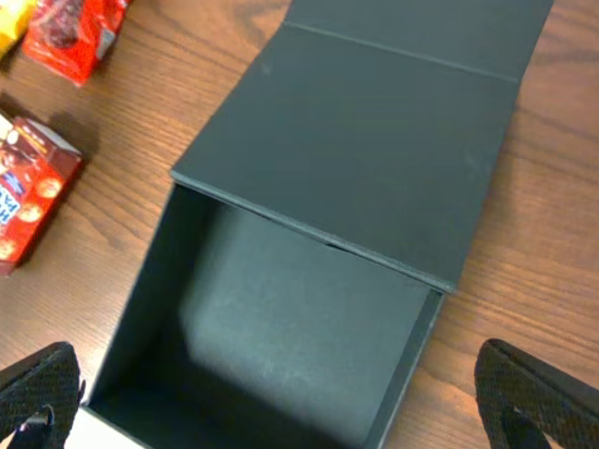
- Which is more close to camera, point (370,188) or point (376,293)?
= point (370,188)
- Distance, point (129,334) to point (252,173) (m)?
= 0.148
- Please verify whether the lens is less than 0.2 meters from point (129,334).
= No.
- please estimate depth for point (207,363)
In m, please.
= 0.349
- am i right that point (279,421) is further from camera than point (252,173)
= Yes.
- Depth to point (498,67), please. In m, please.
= 0.324
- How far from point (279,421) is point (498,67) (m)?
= 0.329
